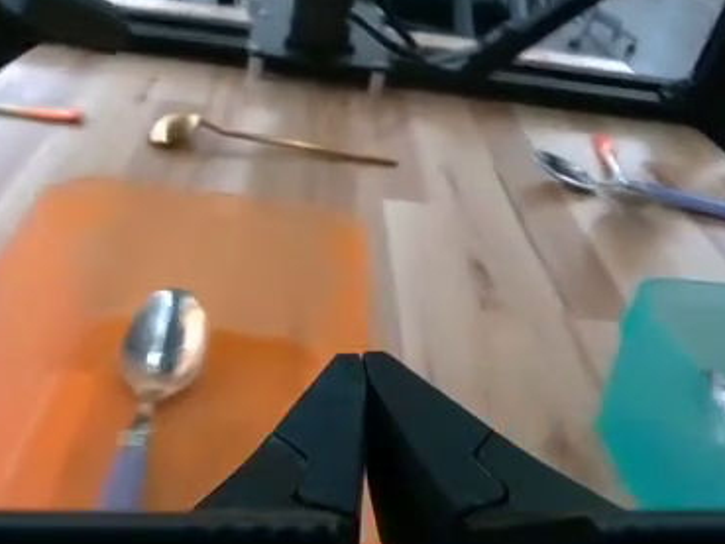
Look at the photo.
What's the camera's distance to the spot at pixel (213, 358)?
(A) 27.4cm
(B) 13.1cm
A
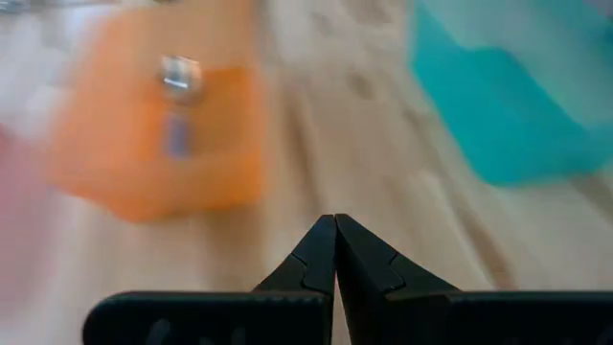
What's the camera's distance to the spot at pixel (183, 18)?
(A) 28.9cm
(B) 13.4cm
A
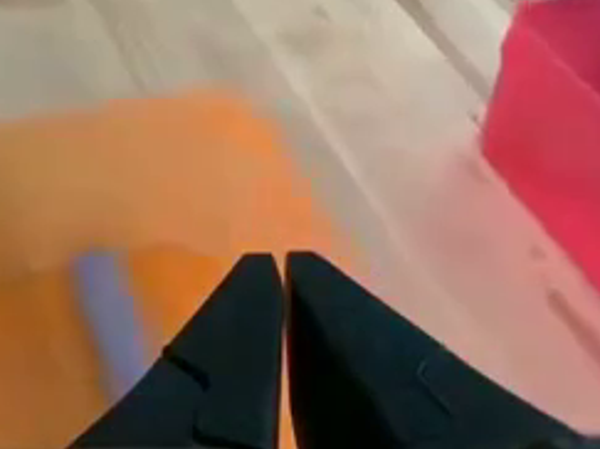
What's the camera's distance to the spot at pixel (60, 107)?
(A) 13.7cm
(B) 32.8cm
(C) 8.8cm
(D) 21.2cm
B
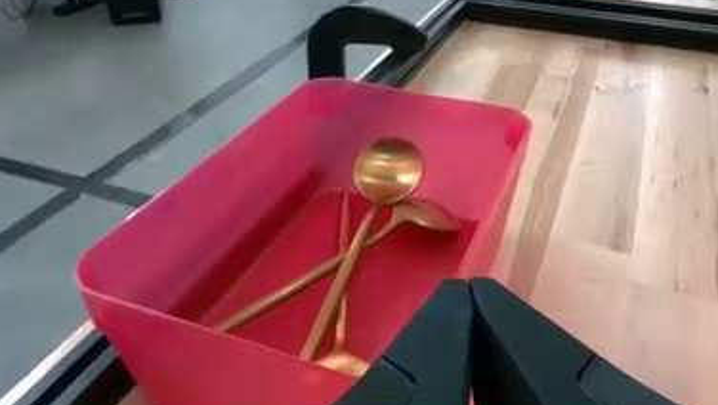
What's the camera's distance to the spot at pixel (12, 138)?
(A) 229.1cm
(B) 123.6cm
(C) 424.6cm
A
